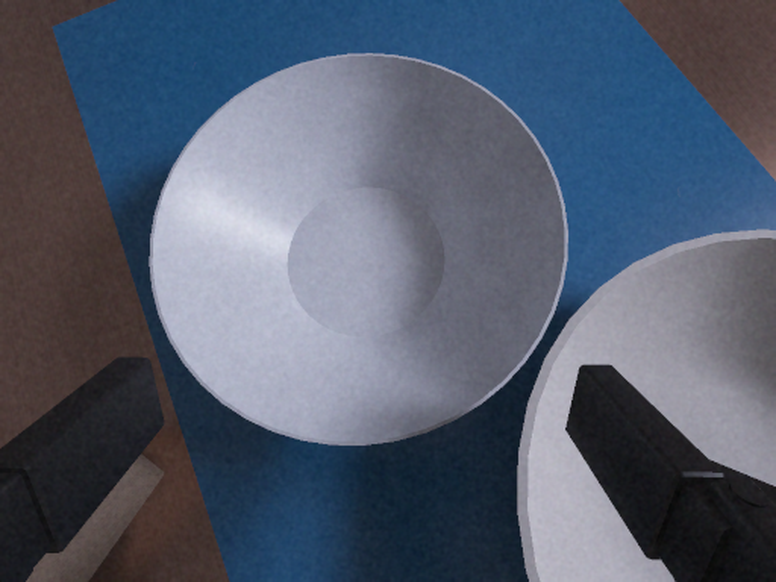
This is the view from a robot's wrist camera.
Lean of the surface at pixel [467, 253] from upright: 48°
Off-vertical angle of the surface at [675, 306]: 47°
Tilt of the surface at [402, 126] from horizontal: 44°
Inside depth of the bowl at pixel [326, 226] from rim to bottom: 4 cm
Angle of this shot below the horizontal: 75°
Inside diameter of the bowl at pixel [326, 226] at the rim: 14 cm
